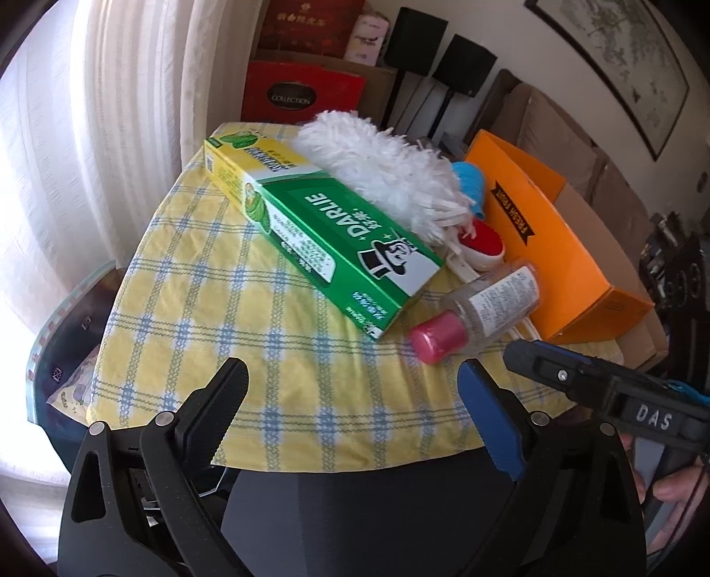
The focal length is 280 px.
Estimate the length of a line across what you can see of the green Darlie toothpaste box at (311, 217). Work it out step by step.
Actual size ≈ 6.6 cm
Edge pixels: (282, 251), (341, 183)
Size in the image = sqrt((341 - 282)^2 + (251 - 183)^2) = 90 px
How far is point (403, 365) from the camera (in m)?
0.170
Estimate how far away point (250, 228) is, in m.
0.204
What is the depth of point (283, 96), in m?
0.533
